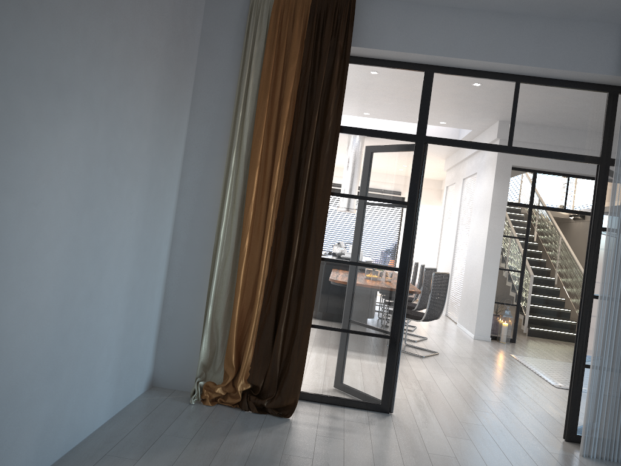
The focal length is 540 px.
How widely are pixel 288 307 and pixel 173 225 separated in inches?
42.0

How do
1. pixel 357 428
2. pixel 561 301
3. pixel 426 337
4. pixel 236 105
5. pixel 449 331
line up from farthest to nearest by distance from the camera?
pixel 561 301 → pixel 449 331 → pixel 426 337 → pixel 236 105 → pixel 357 428

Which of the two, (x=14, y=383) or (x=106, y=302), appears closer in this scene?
(x=14, y=383)

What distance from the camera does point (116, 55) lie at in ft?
9.04

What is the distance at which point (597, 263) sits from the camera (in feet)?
13.3

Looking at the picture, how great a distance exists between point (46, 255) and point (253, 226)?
1732 millimetres

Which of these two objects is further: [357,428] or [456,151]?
[456,151]

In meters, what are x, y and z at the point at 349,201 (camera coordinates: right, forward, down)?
(0.30, 4.18, -0.13)

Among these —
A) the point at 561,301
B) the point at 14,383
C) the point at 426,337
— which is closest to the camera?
the point at 14,383

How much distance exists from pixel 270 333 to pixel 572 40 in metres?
3.04

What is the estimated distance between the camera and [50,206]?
7.65ft

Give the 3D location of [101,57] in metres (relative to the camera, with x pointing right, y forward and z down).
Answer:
(-1.01, 2.60, -0.78)

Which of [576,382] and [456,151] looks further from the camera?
[456,151]

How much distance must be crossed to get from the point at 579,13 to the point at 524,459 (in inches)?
121

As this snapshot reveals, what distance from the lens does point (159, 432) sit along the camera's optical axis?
3.20 metres

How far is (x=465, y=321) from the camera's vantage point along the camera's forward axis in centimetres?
885

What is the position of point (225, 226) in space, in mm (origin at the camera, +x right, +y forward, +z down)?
(-622, 3922, 56)

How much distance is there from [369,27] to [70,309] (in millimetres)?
2815

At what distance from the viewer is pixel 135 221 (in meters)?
3.29

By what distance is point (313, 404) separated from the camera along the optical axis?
409 centimetres

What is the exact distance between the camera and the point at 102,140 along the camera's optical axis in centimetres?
272

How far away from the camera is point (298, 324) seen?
148 inches

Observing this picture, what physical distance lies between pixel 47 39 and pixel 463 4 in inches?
114
